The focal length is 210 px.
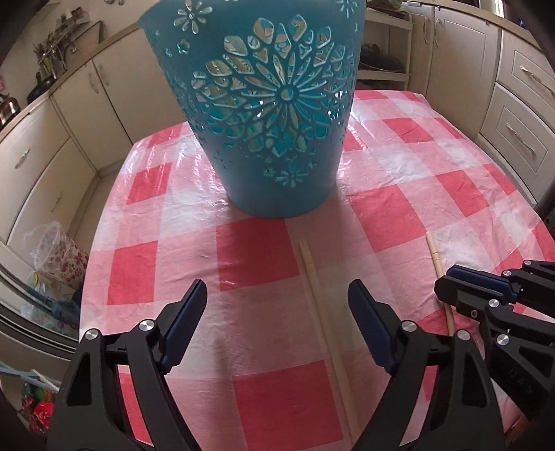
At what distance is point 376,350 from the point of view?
0.07m

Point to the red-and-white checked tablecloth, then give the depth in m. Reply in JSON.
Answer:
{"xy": [398, 207], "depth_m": 0.158}

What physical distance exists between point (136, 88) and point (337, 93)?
1147 millimetres

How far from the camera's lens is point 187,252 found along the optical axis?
156 millimetres

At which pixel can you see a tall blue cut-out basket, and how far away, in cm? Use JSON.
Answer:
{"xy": [239, 180], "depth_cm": 13.6}

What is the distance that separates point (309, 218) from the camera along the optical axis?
0.16 metres

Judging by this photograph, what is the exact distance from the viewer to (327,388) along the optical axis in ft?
0.30

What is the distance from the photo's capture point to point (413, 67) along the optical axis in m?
0.62

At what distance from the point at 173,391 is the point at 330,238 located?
0.15m

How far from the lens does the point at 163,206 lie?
0.19 meters

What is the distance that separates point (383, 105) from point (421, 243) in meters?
0.24

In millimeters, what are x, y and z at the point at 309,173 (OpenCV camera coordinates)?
(21, -32, 131)

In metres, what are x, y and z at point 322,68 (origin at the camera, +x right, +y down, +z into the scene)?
(0.020, -0.069, 0.074)

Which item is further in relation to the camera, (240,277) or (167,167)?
(167,167)

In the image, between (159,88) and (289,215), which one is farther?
(159,88)

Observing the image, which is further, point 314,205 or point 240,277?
point 314,205

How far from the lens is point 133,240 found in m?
0.17

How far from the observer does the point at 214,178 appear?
0.20 metres

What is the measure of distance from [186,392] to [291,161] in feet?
0.51
